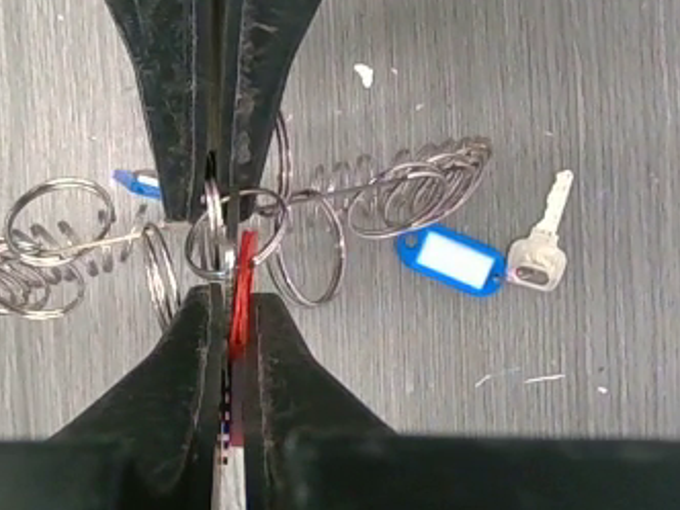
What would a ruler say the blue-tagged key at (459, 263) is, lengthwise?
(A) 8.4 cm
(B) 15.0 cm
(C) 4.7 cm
C

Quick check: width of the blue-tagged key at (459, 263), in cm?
2.2 cm.

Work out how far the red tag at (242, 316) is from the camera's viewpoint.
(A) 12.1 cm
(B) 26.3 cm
A

